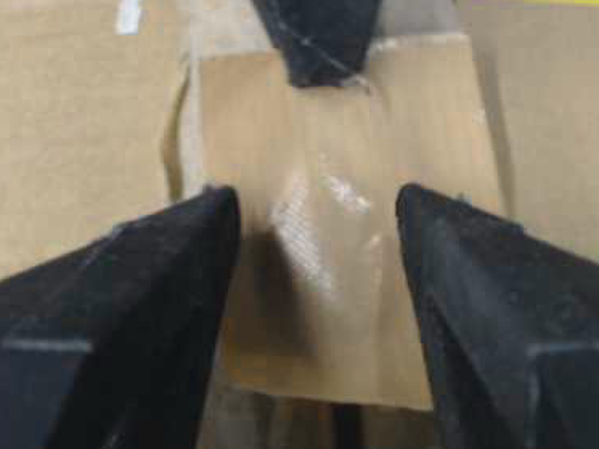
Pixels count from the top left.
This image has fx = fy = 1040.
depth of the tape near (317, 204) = 165 millimeters.
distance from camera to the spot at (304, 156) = 169 millimeters.
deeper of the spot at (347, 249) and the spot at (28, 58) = The spot at (28, 58).
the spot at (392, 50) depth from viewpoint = 181 millimeters.
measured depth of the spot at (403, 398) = 156 millimeters.
